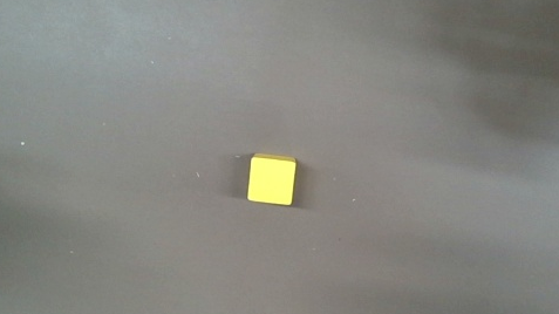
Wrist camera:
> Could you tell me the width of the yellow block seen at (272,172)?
4.8 centimeters
